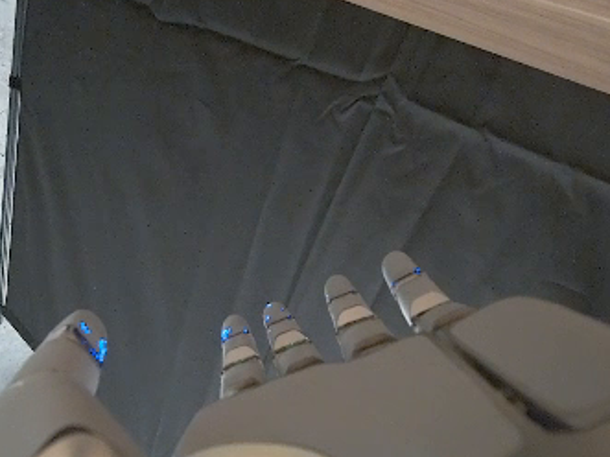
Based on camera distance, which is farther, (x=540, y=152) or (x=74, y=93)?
(x=74, y=93)

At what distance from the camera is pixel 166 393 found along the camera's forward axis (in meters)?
0.728

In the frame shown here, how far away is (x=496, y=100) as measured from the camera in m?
0.488

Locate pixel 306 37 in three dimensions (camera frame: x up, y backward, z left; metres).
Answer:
(0.228, -0.570, 0.003)

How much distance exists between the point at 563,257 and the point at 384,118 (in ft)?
0.781

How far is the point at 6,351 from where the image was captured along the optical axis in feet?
3.609

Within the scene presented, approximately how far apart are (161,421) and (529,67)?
2.475ft

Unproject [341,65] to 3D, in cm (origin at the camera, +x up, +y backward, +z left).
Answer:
(18.7, -55.2, -4.2)

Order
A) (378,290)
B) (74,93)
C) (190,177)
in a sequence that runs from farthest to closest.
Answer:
(74,93), (190,177), (378,290)

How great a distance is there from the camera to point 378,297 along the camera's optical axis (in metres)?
0.546

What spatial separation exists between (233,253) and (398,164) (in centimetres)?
27.4

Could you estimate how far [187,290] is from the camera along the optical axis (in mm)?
688

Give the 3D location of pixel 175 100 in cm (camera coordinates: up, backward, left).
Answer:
(19.1, -67.1, 21.5)

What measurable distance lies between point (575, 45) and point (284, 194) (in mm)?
340

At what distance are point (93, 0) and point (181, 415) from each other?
718mm

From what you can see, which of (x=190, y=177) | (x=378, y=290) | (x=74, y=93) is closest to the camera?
(x=378, y=290)

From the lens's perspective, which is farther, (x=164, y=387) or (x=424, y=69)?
(x=164, y=387)

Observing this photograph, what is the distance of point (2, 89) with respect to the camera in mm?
864

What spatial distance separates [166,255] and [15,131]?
51.4 centimetres

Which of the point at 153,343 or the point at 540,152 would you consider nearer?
the point at 540,152

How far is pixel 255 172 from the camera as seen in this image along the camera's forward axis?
0.614 m

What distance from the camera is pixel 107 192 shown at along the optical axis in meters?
0.760

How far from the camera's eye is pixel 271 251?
1.997ft
